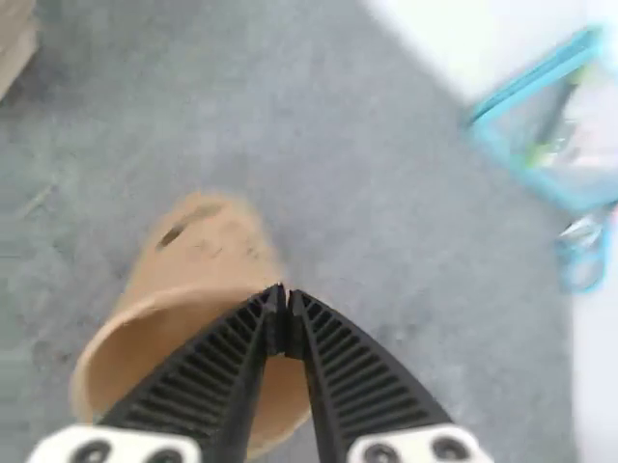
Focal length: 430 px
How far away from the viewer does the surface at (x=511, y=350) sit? 364 millimeters
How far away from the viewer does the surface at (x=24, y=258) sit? 175 millimeters
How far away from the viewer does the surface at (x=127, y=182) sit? 205 millimeters
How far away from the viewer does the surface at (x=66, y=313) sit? 179 millimeters
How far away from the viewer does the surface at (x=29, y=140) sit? 184 millimeters
